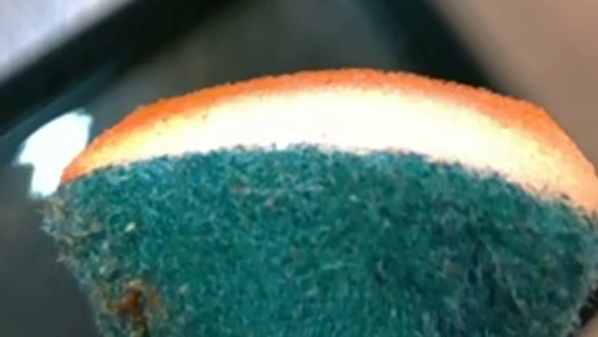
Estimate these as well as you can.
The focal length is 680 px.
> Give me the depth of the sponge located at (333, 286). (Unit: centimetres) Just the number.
6
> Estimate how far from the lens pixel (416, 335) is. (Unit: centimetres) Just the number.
7
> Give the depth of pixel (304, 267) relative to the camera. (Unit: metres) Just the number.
0.06
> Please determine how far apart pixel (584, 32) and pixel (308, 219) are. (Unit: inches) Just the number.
11
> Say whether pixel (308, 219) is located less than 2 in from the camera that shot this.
nope
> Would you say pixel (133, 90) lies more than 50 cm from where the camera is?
nope
